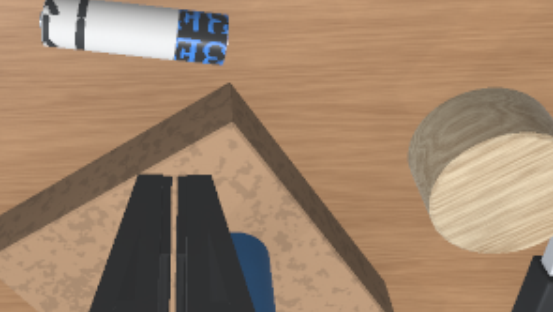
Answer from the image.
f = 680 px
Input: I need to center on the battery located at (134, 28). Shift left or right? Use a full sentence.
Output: In the photo, the battery located at (134, 28) is found to the left of the gripper.
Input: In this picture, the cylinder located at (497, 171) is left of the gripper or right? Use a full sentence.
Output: Horizontally, the cylinder located at (497, 171) is offset from the gripper to the right.
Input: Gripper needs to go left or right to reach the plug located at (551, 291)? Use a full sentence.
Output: To grasp the plug located at (551, 291), the jaws have to slide right.
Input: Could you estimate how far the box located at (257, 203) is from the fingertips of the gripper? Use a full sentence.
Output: Measured at the fingertips, my distance to the box located at (257, 203) is 4.3 inches.
